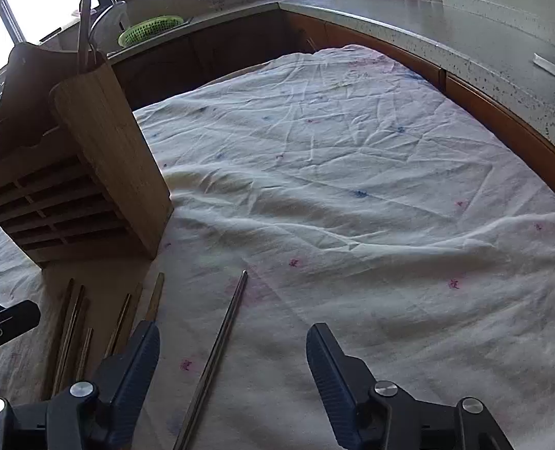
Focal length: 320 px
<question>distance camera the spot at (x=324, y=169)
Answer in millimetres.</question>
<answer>236</answer>
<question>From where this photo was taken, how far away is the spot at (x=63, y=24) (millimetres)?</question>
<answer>1237</answer>
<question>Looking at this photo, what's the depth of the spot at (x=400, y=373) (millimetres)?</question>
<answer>123</answer>
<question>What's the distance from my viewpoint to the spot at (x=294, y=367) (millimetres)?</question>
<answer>136</answer>
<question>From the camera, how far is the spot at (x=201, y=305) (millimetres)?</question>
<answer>171</answer>
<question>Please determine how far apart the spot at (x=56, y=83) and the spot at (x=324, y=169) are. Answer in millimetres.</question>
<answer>206</answer>
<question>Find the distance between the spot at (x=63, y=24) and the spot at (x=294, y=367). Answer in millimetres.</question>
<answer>2049</answer>
